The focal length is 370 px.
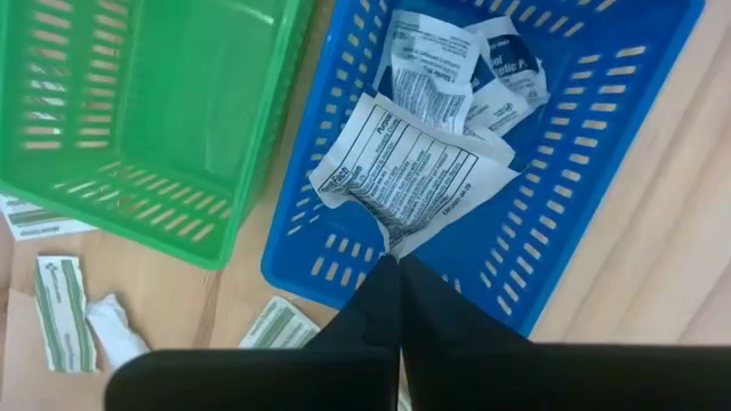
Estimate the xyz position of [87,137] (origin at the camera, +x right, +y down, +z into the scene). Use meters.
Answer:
(-0.144, -0.036, 0.191)

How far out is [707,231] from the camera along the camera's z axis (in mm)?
188

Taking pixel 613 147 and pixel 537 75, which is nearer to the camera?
pixel 613 147

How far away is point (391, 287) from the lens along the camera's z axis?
3.22 inches

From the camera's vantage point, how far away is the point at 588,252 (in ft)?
0.649

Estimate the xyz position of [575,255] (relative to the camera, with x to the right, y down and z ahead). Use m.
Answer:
(0.113, 0.026, 0.198)

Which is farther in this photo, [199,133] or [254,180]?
[199,133]

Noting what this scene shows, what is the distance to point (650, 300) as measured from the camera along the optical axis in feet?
0.664

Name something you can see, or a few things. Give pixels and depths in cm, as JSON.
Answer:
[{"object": "blue tray", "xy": [594, 160], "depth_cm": 13.9}, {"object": "green tray", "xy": [137, 103], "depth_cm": 20.1}]

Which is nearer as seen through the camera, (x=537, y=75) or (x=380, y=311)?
(x=380, y=311)

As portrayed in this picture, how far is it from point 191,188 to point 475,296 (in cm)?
16.2

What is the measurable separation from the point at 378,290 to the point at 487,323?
0.076ft

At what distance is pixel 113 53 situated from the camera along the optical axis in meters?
0.187

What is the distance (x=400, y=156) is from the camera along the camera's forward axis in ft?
0.345

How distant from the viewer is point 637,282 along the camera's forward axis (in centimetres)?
20.1

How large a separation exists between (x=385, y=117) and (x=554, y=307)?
0.166m

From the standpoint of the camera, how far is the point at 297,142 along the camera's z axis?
0.457 feet

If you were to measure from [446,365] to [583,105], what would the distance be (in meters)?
0.140
